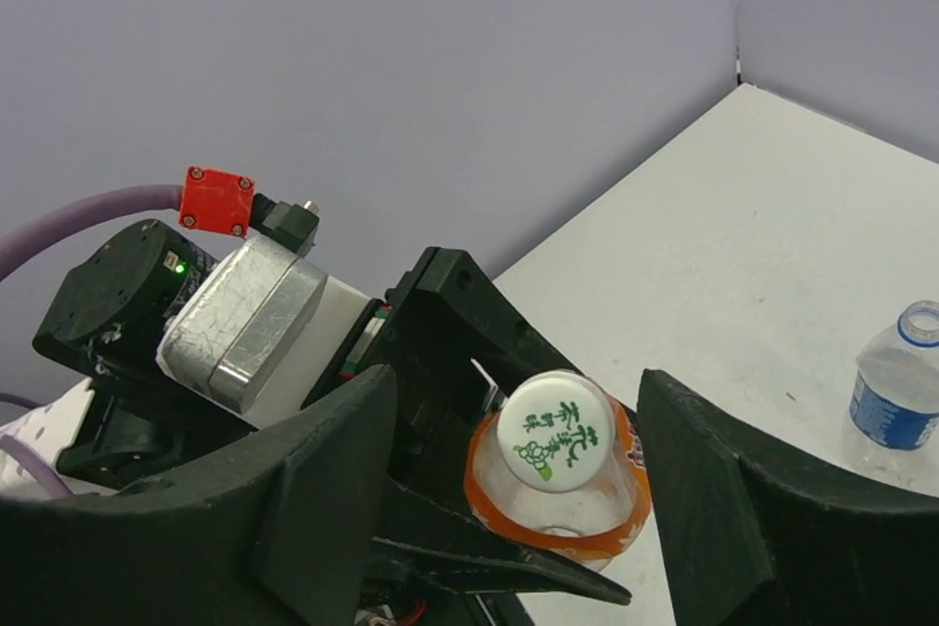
Operator: If someone at the camera is told to take the rightmost of the two, which do they pick, the white cap near 557,414 or the short bottle near 912,361?
Robot: the short bottle
Operator: When swapping the white cap near 557,414 and the short bottle near 912,361, which object travels toward the right of the frame: the white cap near 557,414 or the short bottle near 912,361?
Robot: the white cap
Operator: If someone wrongly assumed the short bottle near 912,361 and the white cap near 557,414 were equally far from the camera, would they overestimate or underestimate how big the short bottle near 912,361 is compared with the white cap near 557,414?
Robot: underestimate
